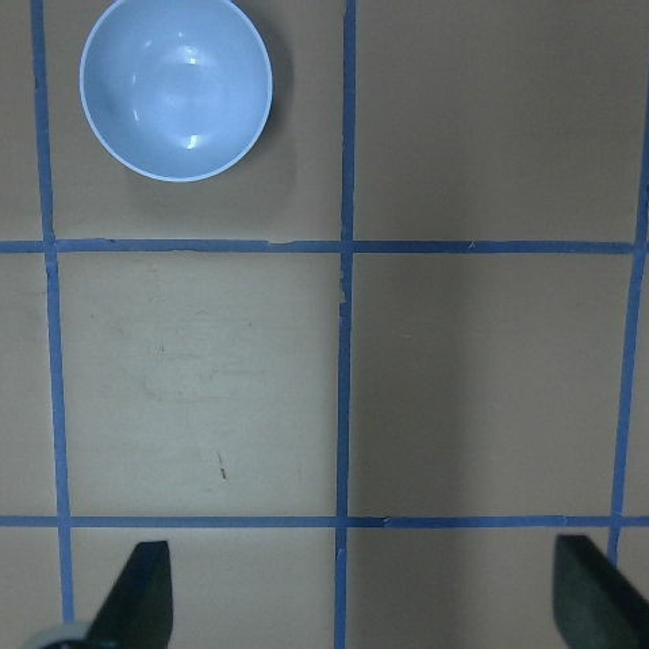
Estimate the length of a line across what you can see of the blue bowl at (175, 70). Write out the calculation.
True span ≈ 13.3 cm
Opposite edges: (80, 90), (271, 90)
Apparent span = 271 - 80 = 191 px
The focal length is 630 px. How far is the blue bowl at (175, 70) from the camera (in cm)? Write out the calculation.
Distance from the camera = focal length × true span / apparent span = 630 × 13.3 / 191 = 43.9 cm
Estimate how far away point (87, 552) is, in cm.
55.1
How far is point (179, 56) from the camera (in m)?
0.48
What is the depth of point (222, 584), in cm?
55.7
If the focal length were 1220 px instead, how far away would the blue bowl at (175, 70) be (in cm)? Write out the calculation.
Distance from the camera = focal length × true span / apparent span = 1220 × 13.3 / 191 = 85.0 cm
